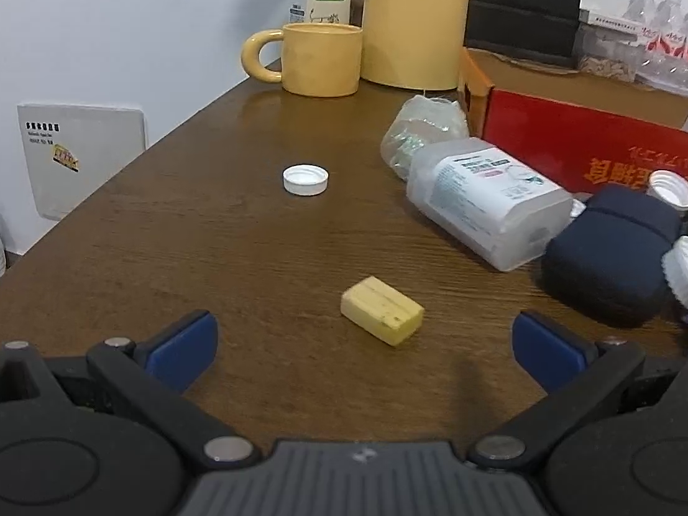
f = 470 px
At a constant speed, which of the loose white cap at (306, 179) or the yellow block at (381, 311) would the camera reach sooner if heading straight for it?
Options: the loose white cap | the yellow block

the yellow block

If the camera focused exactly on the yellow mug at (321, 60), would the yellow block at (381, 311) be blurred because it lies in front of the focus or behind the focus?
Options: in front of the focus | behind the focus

in front of the focus

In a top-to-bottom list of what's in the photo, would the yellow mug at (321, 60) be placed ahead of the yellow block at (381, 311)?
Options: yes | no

yes

